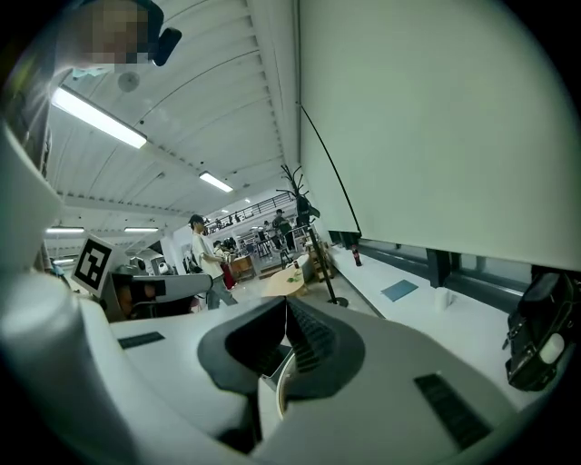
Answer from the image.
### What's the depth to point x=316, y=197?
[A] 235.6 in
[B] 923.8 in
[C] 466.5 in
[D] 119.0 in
D

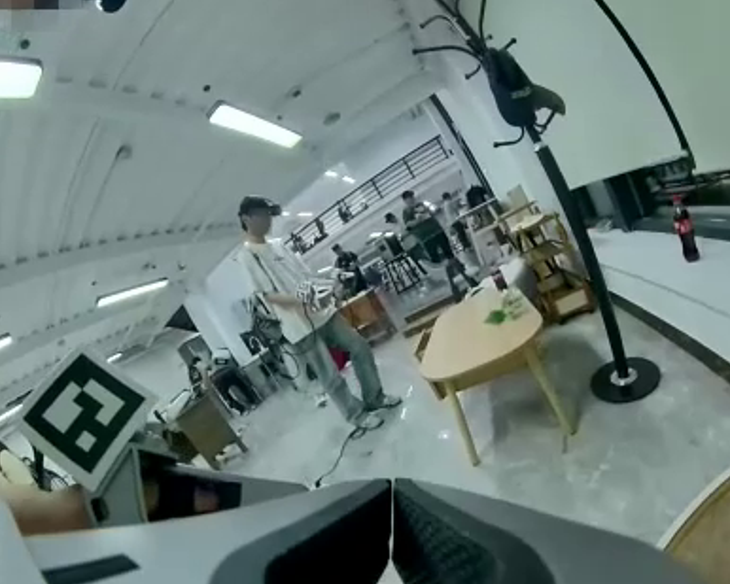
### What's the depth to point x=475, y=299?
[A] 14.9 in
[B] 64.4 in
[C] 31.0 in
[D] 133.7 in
B

